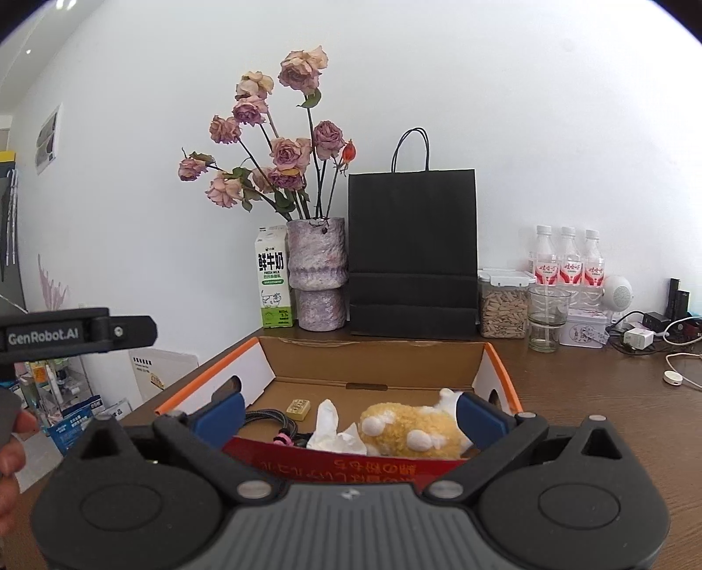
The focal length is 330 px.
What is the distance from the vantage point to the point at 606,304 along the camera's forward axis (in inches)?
22.07

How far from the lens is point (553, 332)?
0.517 m

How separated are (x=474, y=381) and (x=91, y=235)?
148.5 centimetres

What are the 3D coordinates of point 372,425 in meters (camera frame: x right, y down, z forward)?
(0.019, 0.100, 0.287)

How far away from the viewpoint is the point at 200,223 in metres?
0.853

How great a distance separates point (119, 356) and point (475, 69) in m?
1.611

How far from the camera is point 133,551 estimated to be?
0.032 metres

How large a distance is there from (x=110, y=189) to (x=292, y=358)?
1113 mm

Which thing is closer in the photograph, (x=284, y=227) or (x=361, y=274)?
(x=361, y=274)

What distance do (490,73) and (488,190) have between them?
0.292 meters

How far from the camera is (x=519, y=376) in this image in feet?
1.480

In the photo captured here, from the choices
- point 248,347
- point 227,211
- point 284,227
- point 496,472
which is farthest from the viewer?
point 227,211

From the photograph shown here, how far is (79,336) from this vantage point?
0.101m

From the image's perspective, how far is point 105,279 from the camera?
3.489 ft

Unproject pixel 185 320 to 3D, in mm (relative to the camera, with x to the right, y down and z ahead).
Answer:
(-543, 11, 969)

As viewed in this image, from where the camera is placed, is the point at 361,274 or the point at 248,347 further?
the point at 361,274

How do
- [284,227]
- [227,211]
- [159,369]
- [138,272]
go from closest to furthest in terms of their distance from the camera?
[284,227] → [227,211] → [138,272] → [159,369]

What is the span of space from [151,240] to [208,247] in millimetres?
274

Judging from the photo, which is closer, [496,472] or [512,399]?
[496,472]

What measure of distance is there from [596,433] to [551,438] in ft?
0.047

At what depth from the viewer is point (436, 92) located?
0.587 meters

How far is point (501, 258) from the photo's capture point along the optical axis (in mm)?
657

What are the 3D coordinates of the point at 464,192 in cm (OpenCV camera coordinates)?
(20.5, -22.7, 54.0)
